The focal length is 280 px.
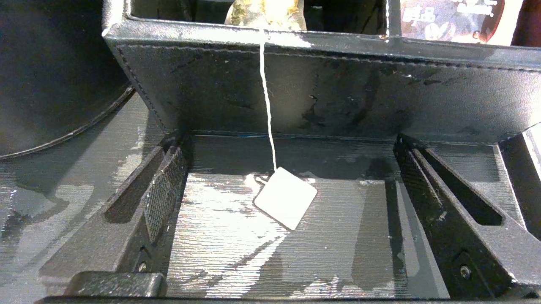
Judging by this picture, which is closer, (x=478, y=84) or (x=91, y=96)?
(x=478, y=84)

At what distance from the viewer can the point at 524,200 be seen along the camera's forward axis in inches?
5.07

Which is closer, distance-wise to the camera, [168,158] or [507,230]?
[507,230]

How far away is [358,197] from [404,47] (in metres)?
0.067

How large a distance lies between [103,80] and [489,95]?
0.498 feet

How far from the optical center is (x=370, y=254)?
0.118 metres

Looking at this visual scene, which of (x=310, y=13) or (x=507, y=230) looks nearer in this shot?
(x=507, y=230)

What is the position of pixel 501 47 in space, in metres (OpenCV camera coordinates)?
(0.072, -0.034, 0.086)

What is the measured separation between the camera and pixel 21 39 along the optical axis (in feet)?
0.279

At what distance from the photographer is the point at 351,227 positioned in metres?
0.121

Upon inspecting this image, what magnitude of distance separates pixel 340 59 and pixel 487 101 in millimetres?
65

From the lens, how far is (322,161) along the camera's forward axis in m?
0.127

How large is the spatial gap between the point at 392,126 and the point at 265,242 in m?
0.074

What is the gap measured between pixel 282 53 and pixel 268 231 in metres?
0.072

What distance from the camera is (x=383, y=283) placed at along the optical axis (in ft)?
0.379

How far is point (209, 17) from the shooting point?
5.42 inches

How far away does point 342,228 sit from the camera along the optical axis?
0.120 m

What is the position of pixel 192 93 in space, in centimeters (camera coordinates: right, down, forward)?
(-2.7, -2.2, 9.6)

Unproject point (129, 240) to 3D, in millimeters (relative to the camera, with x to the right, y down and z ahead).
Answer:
(-35, 21, 68)

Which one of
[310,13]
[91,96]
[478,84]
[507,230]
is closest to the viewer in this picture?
[507,230]

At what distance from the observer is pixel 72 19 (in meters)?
0.094

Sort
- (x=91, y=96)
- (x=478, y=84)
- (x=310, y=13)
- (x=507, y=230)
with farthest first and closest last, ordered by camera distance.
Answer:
1. (x=310, y=13)
2. (x=91, y=96)
3. (x=478, y=84)
4. (x=507, y=230)
